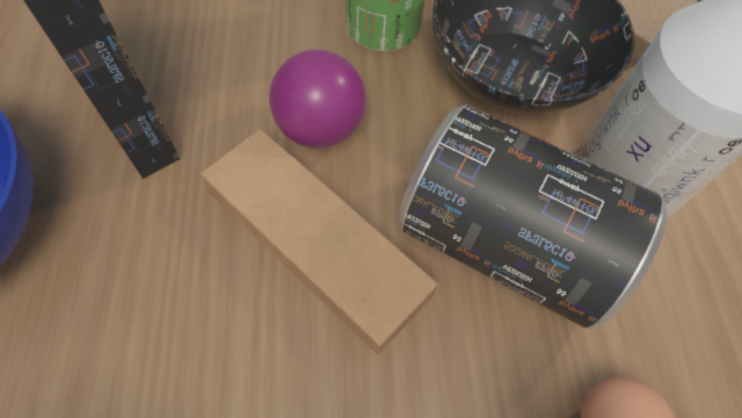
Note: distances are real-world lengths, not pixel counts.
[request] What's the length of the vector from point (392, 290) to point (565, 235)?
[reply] 9 centimetres
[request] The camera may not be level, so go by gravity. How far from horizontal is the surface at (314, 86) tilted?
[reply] 24 degrees
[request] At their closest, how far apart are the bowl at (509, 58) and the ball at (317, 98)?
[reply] 5 centimetres
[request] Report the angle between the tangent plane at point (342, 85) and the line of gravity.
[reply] 53 degrees
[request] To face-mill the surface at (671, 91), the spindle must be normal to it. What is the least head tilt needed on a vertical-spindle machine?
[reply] 90 degrees
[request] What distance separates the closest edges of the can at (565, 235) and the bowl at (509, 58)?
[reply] 2 centimetres
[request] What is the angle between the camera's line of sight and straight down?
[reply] 28 degrees
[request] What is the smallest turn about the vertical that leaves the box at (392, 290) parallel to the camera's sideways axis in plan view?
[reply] 43 degrees
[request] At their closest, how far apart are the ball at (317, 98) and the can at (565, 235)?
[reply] 5 centimetres
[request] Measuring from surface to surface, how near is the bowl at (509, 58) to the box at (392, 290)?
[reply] 10 centimetres
